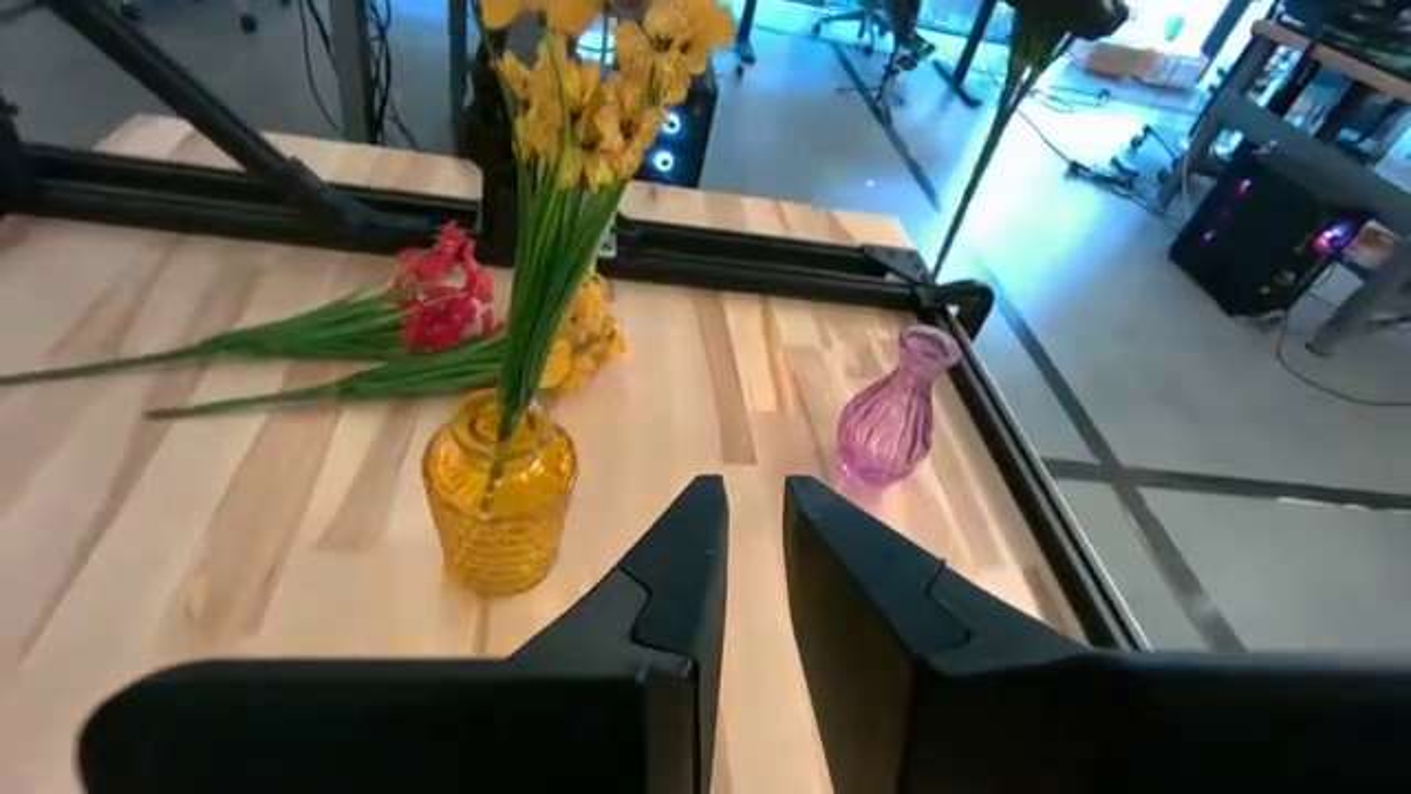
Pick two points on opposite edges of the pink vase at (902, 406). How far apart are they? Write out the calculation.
Real size ≈ 4.7 cm
Edges: (864, 388), (931, 421)
Size in pixels = √((931 - 864)² + (421 - 388)²) = 75 px
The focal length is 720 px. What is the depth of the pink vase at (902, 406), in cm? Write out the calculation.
Distance from the camera = focal length · real size / size in pixels = 720 · 4.7 / 75 = 45.1 cm
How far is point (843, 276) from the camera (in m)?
0.656
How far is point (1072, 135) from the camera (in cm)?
375.8
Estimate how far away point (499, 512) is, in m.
0.326
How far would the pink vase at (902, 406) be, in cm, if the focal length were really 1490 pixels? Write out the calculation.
Distance from the camera = focal length · real size / size in pixels = 1490 · 4.7 / 75 = 93.4 cm
